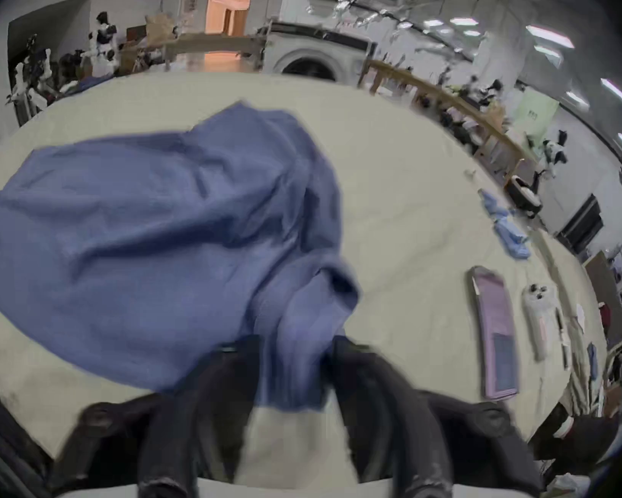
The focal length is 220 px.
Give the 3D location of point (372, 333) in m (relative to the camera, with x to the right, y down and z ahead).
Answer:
(0.050, 0.068, 0.164)

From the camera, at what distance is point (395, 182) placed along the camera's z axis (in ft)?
0.999

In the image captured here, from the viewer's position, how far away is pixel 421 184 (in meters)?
0.327

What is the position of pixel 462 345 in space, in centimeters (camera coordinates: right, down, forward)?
(15.6, 9.8, 17.4)

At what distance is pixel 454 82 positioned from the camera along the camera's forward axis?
3.875 meters

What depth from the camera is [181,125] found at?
0.276 meters

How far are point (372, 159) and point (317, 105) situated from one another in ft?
0.798

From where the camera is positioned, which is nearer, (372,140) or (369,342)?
(369,342)

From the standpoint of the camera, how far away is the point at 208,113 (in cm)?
31.8

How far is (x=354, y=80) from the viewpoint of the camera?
103.2 centimetres

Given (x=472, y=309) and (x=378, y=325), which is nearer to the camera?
(x=378, y=325)

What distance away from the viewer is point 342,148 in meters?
0.325

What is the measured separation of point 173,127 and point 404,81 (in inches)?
52.36

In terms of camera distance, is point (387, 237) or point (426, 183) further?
point (426, 183)

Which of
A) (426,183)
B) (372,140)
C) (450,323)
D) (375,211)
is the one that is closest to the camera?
(450,323)

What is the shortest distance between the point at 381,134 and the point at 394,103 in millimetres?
513

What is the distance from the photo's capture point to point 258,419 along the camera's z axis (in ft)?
0.359

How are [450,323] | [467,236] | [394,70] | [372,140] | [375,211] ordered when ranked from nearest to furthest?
[450,323], [375,211], [467,236], [372,140], [394,70]

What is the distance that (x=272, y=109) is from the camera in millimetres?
375

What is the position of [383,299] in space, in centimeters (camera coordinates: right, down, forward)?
(6.5, 4.5, 18.4)

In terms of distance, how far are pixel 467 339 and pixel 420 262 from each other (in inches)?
3.99

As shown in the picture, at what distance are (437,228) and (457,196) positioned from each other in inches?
6.18

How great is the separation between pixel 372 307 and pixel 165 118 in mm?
443
